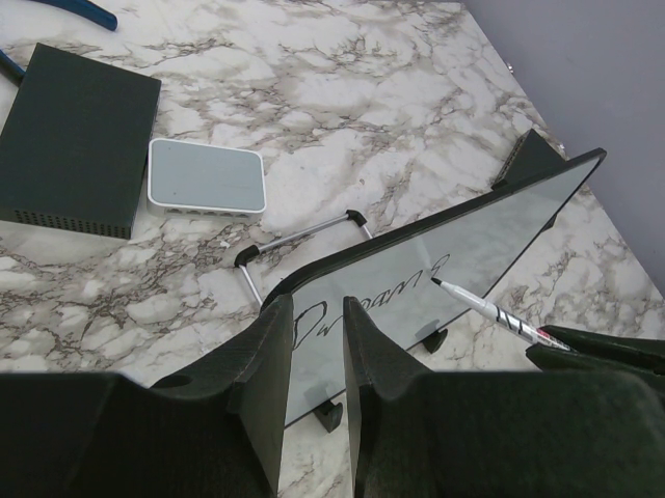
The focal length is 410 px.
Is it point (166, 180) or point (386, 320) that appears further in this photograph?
point (166, 180)

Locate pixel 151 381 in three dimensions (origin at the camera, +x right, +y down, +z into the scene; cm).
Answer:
(-13.9, 9.6, 30.5)

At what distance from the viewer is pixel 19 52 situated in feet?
1.174

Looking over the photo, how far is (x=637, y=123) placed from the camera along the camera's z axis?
2.149ft

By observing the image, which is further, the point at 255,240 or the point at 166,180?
the point at 255,240

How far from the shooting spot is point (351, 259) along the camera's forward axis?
16.8 cm

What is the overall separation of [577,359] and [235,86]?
41.4 centimetres

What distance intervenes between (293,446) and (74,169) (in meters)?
0.281

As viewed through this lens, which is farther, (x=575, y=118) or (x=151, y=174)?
(x=575, y=118)

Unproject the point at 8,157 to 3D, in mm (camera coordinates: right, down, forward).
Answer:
(-241, -71, 296)

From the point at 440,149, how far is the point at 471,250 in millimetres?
337

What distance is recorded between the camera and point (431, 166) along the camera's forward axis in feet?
1.783

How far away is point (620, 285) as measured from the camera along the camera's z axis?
2.079 ft

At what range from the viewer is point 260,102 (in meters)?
0.457

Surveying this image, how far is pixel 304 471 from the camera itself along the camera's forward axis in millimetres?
328

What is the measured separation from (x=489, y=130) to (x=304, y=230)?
397mm

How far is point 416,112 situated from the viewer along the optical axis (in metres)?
0.576
